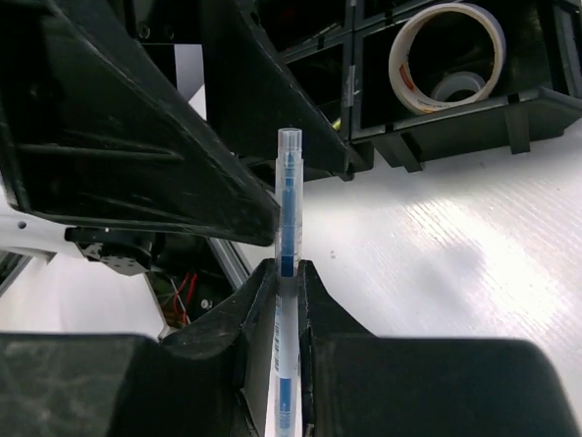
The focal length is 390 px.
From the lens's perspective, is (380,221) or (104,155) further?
(380,221)

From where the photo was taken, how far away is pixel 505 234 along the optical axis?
0.302m

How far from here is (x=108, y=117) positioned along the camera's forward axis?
0.390 ft

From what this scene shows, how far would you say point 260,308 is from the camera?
0.097m

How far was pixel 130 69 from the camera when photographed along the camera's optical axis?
0.348 feet

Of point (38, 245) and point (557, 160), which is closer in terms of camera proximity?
point (557, 160)

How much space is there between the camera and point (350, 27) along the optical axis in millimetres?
366

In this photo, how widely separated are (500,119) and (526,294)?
5.20 inches

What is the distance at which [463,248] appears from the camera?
0.317 meters

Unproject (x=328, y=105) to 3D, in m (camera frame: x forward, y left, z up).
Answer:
(0.453, -0.044, 0.133)

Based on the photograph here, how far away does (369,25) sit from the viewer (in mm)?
355

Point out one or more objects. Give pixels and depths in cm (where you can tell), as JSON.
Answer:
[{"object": "small clear ring", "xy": [462, 86]}, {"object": "beige tape roll", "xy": [445, 57], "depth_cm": 36.8}, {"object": "tray", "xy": [491, 120], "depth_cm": 28.3}]

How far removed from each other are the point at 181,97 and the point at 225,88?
0.251ft

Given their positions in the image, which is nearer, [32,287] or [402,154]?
[402,154]

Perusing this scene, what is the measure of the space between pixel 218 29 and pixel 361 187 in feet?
0.818

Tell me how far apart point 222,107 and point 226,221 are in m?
0.089

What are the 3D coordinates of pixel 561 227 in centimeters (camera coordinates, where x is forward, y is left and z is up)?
(28.2, -20.5, -0.7)

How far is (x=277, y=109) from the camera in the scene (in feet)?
0.581
